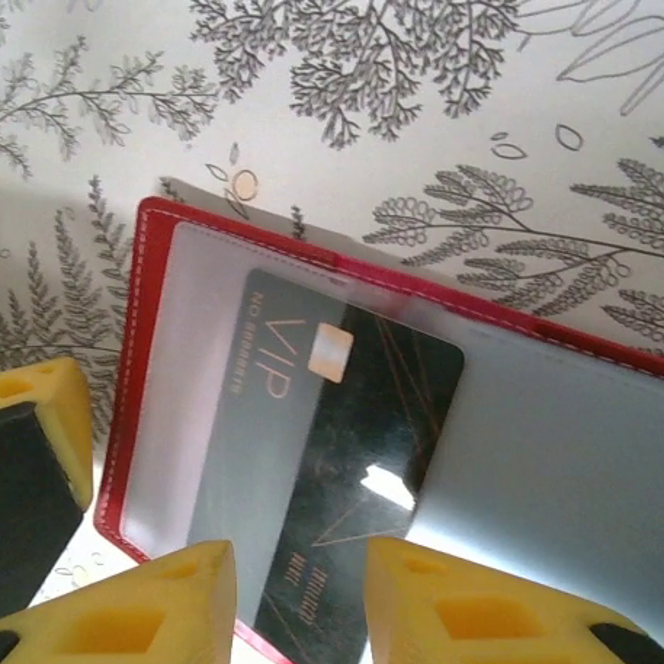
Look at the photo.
Find the offset of the wallet at (320, 398) from the fingertip point, expressed in the gripper frame.
Answer:
Right 0.5 cm, up 1.1 cm and forward 3.5 cm.
